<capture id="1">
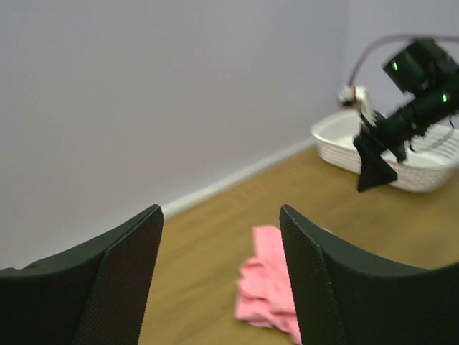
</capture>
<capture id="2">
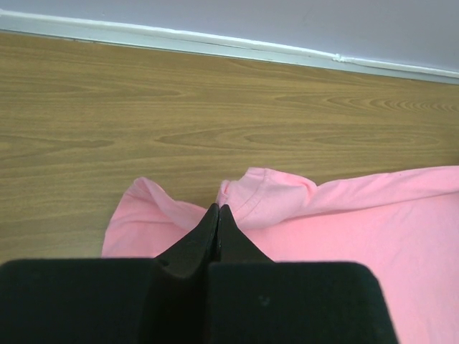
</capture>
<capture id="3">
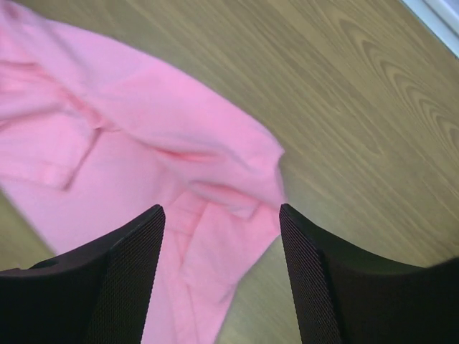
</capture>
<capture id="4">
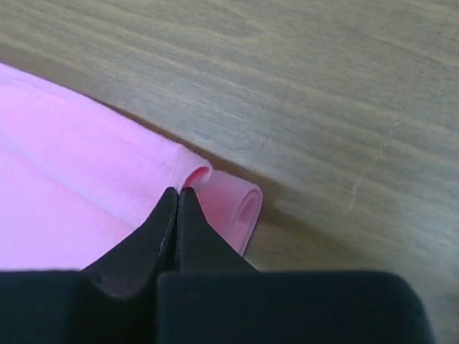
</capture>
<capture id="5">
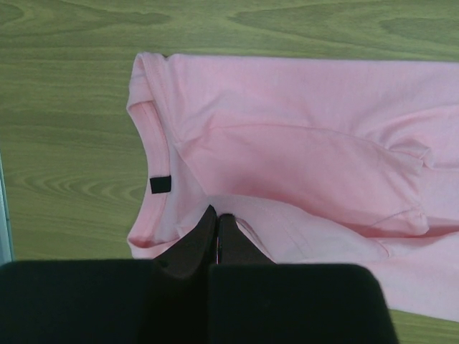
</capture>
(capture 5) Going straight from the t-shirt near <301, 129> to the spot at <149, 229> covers 18.2 centimeters.
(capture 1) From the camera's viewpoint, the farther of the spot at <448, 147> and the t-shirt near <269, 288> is the spot at <448, 147>.
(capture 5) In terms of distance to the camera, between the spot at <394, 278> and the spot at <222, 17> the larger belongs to the spot at <394, 278>.
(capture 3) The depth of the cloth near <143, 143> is 30.8 centimeters.
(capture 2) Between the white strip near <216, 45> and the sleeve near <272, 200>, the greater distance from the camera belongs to the white strip.
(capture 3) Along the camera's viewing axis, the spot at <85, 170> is 30.8 centimeters out.
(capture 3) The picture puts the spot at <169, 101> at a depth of 30.7 centimeters.
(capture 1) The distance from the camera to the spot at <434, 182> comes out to 63.5 centimeters.
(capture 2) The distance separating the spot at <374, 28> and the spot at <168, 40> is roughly 35.2 centimeters.
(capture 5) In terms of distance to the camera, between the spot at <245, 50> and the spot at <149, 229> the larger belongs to the spot at <149, 229>.
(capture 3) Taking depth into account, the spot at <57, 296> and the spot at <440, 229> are 36.8 centimeters apart.
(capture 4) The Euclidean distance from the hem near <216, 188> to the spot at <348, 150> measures 6.0 centimeters.
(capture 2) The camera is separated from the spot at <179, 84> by 39.4 centimeters.
